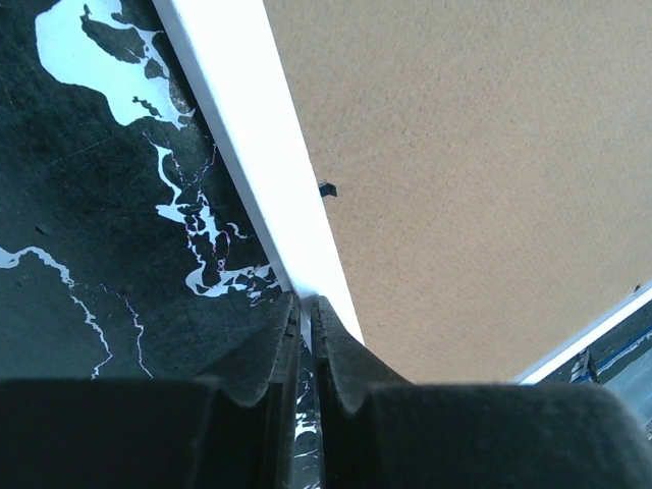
How far away from the viewer does the surface at [157, 419] sit (centimeters)? 3.1
Depth-wise, which is further back, the surface at [568, 22] or the surface at [542, 357]? surface at [542, 357]
Distance of the surface at [456, 180] from the lens (centimeters)? 16.4
How far from the surface at [29, 368] is the surface at [239, 431] (centimeters)? 12.7
Quick one: depth of the surface at [29, 368] (centimeters)? 13.5
Which is farther from the spot the photo was taken from, the surface at [185, 212] or the surface at [239, 431]? surface at [185, 212]
How long would a straight line from the surface at [456, 180] to the surface at [568, 22] be (centimeters)? 6.3
